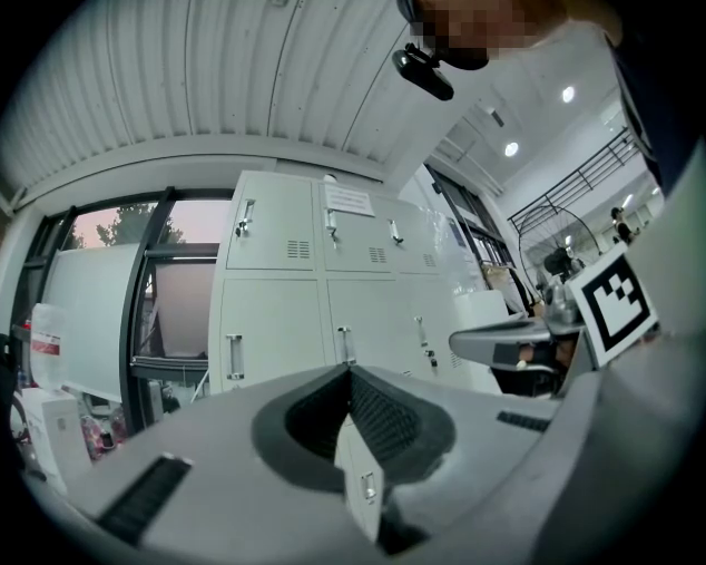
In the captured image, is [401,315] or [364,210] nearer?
[401,315]

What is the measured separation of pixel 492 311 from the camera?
70.9cm

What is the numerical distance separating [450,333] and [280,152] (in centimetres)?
175.2

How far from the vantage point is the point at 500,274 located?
175.7 cm

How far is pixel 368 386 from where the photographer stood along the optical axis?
0.08 metres

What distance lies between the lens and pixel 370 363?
1.488 feet

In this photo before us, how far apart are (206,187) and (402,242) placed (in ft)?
5.72

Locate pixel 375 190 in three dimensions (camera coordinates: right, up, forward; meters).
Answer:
(0.227, 0.918, 1.540)

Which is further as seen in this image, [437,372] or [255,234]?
[437,372]

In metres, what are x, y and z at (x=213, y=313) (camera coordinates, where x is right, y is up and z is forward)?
(-0.349, -0.078, 0.345)

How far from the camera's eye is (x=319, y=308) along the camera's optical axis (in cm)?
46.3

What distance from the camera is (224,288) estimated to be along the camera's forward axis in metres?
0.38

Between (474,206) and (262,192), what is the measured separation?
5.12 m

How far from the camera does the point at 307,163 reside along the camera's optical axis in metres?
1.33

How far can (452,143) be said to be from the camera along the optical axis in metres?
2.92

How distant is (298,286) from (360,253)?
24.8 cm

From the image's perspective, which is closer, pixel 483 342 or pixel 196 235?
pixel 483 342

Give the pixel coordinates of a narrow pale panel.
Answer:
[360, 475]
